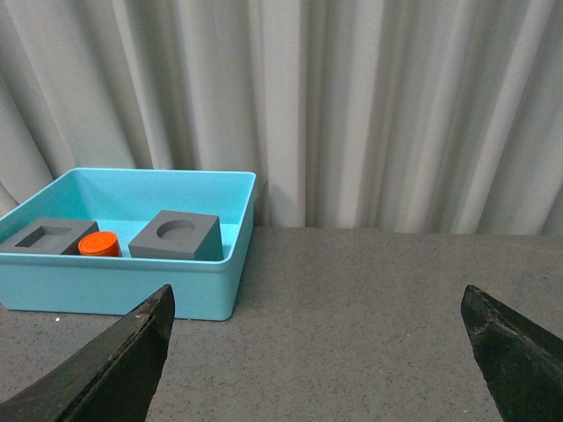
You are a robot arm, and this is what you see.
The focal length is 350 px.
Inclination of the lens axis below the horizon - 30°
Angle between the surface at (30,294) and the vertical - 6°
